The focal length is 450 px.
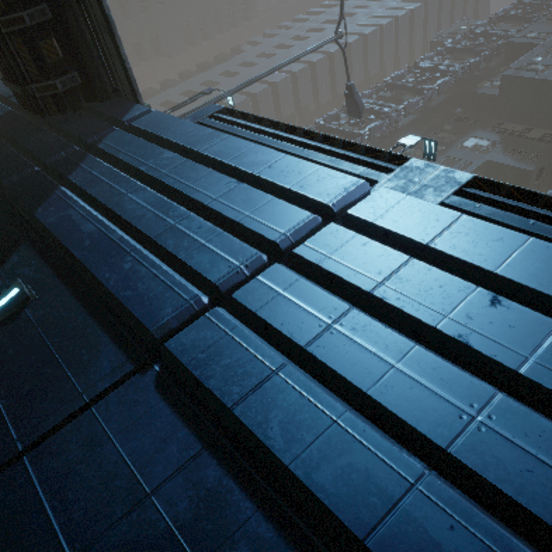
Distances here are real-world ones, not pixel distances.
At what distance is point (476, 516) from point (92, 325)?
174 inches

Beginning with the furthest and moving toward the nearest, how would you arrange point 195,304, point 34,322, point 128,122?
point 128,122, point 34,322, point 195,304

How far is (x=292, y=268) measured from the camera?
5.46 meters

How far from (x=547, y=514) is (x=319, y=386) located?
180cm

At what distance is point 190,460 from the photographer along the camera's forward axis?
3.80m

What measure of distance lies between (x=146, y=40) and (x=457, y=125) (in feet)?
175

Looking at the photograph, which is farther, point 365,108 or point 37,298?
point 365,108

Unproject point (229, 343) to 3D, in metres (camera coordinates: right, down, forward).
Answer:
(-0.48, 0.69, 4.47)

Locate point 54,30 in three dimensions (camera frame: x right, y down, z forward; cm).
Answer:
(-498, -544, 1012)

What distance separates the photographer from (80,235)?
21.5ft

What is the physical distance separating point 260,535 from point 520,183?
33.6 meters

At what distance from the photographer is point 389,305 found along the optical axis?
14.8 ft

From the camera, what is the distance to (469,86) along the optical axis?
3788 cm

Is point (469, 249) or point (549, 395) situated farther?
point (469, 249)

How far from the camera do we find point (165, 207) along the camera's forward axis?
672 centimetres

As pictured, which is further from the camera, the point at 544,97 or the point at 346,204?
the point at 544,97

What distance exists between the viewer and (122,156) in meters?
8.38

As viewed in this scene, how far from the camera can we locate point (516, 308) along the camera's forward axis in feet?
13.8

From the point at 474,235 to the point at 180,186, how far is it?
430 centimetres

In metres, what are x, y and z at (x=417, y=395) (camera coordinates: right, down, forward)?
(1.15, 0.99, 3.71)

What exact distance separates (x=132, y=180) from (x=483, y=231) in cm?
541

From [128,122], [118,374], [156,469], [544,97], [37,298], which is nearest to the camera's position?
[156,469]

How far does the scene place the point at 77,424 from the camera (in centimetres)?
426
